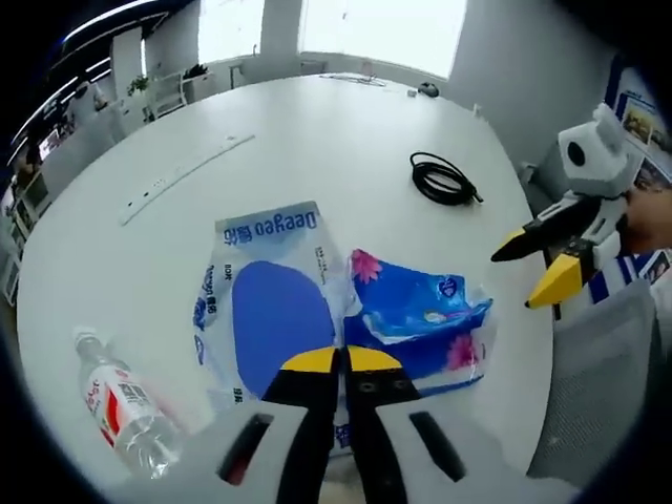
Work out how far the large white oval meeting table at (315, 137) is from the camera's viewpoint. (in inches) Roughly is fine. 15
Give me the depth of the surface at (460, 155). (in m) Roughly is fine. 0.44
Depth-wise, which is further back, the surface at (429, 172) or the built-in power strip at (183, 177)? surface at (429, 172)
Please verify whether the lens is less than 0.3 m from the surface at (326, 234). Yes.
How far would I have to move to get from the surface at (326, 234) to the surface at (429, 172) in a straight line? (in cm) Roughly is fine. 24
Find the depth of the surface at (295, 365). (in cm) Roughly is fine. 9
